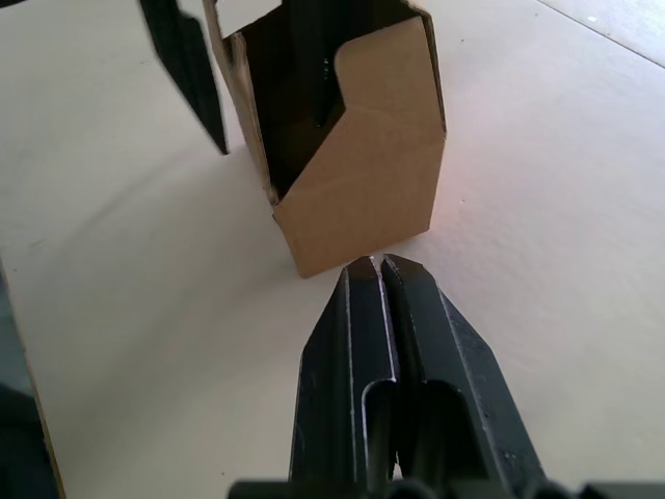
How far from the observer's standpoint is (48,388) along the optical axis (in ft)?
0.563

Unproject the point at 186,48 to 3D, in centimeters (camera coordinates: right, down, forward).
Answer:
(-4.7, -6.4, 12.9)

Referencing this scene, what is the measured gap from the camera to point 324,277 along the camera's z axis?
186mm

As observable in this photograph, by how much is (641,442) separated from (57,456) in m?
0.218

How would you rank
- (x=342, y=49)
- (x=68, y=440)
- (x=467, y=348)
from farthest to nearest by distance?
(x=68, y=440) > (x=342, y=49) > (x=467, y=348)

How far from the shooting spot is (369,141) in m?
0.129

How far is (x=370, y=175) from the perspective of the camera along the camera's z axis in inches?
5.53

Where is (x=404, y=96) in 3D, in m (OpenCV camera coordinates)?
(0.023, -0.048, 0.128)

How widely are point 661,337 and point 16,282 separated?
0.290 metres

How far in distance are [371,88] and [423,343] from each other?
0.088m

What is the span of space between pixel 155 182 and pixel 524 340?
199mm

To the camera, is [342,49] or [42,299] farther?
[42,299]

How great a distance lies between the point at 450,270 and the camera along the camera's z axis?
181mm

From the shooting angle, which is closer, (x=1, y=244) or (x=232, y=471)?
(x=232, y=471)

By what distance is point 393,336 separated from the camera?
0.068 m

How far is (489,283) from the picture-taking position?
0.176 m

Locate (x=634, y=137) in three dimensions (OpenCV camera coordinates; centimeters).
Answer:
(15.5, -5.6, 20.3)

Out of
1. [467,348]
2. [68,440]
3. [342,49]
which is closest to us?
[467,348]

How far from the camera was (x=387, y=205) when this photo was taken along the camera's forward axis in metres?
0.159

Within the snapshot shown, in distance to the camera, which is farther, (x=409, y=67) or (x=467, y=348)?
(x=409, y=67)

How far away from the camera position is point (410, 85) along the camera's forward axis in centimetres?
12.7

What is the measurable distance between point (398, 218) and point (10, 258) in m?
0.198

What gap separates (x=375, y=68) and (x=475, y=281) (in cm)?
10.1
